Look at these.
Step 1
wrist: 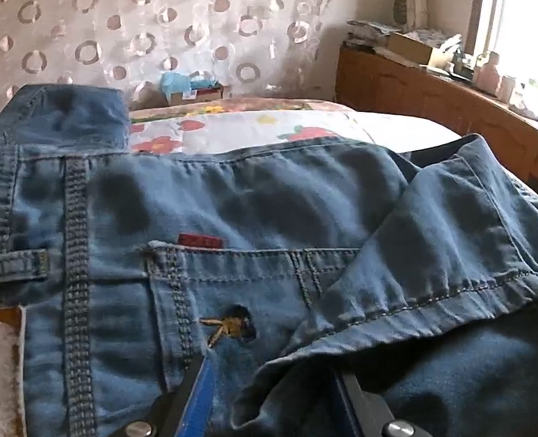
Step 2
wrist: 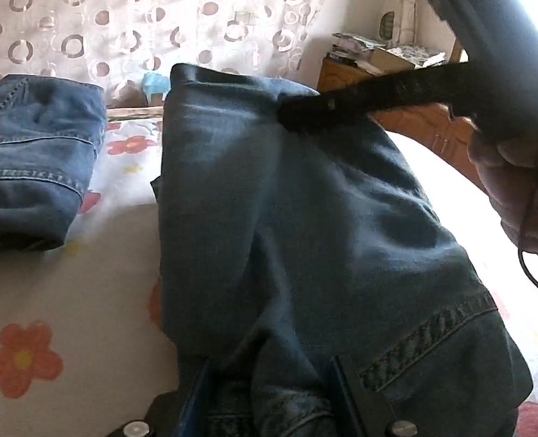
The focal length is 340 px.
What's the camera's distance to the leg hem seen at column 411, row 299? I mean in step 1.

Its depth is about 0.121 m.

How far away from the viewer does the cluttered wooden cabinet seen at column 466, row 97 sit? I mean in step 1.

Close to 1.300 m.

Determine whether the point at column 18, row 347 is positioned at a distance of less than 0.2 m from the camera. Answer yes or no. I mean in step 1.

Yes

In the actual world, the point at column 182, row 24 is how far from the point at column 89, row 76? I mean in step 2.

About 0.602 m.

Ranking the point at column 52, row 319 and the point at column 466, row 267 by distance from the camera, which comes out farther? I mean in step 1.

The point at column 466, row 267 is the farther one.

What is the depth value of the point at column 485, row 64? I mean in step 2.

0.122 m.

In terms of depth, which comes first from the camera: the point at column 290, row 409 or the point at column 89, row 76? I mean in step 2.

Looks like the point at column 290, row 409.

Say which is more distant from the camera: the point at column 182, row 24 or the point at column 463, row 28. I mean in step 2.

The point at column 182, row 24 is farther.

